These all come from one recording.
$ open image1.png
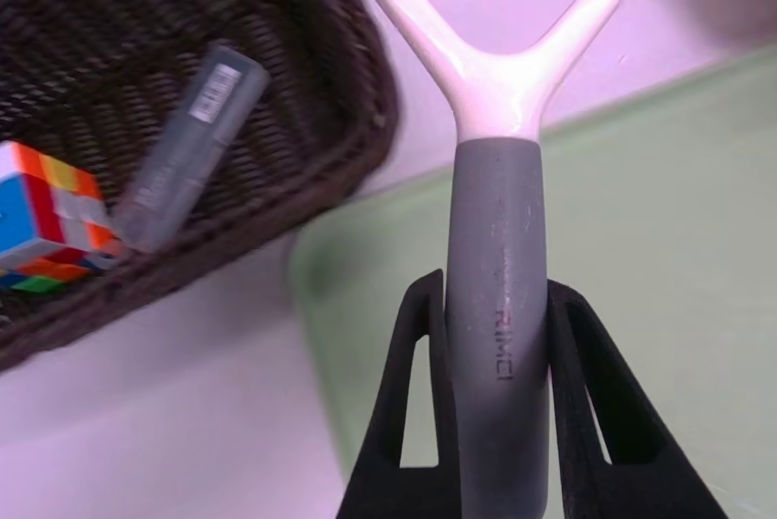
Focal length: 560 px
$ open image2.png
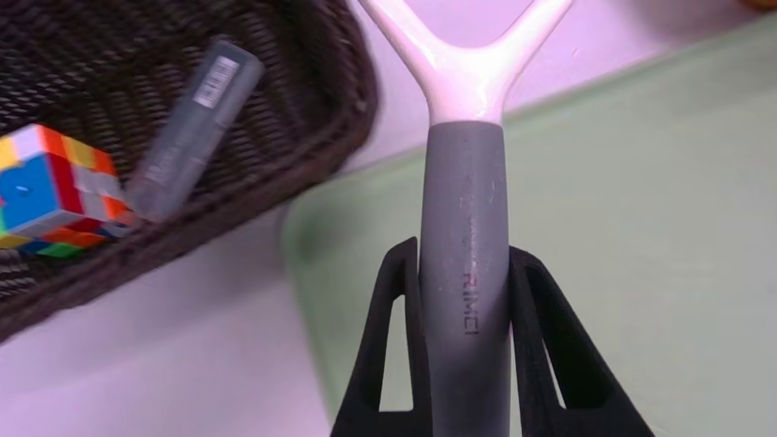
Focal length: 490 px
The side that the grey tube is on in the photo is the left.
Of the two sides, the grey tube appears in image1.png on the left.
